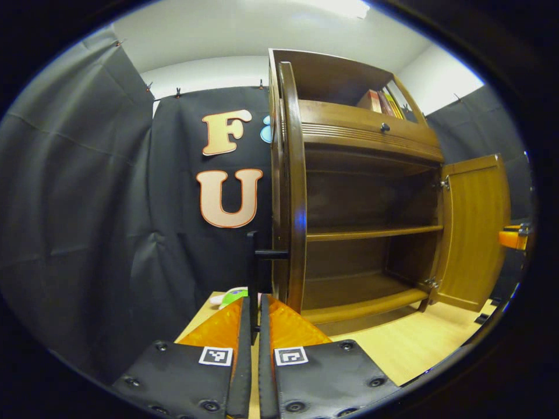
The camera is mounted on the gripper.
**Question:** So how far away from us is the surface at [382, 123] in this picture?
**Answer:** Depth: 16.7 in.

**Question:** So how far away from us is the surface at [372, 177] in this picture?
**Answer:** Depth: 29.3 in.

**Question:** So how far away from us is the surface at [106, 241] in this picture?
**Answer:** Depth: 18.3 in.

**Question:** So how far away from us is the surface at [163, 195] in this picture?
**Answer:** Depth: 32.9 in.

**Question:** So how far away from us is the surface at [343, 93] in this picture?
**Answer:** Depth: 31.0 in.

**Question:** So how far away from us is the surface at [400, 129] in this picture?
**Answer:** Depth: 16.9 in.

